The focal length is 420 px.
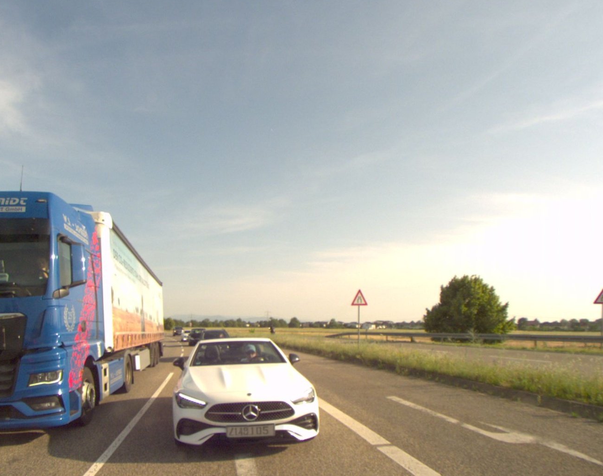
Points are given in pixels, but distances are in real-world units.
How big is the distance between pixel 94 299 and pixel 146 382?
605 centimetres

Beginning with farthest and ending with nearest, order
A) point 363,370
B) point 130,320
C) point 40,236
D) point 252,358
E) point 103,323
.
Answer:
point 363,370 → point 130,320 → point 103,323 → point 252,358 → point 40,236

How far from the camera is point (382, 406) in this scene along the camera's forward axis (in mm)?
8402

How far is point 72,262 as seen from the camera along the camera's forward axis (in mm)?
5612

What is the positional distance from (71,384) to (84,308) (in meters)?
1.44

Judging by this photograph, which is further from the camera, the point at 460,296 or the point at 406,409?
the point at 460,296

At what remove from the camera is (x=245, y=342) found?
134ft

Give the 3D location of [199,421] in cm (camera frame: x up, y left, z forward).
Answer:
(-213, 119, 455)

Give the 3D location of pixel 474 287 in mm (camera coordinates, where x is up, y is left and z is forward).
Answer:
(-4050, -12695, 34449)

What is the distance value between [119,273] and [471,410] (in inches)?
308

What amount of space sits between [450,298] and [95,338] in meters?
32.8

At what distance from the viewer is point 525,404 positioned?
26.6 feet

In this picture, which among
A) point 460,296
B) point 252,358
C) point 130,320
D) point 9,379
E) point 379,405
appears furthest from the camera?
point 460,296

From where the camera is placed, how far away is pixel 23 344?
4.88 meters

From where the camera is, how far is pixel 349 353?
18209mm

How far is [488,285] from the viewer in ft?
116

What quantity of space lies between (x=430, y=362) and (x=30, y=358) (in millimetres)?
10910

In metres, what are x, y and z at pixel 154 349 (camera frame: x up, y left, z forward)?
(-4.57, 6.14, 16.44)

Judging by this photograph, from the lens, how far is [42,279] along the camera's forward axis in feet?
19.4

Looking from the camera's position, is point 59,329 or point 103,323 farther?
point 103,323

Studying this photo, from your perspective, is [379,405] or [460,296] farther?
[460,296]

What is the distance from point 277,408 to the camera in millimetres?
4624

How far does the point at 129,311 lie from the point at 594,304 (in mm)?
19694
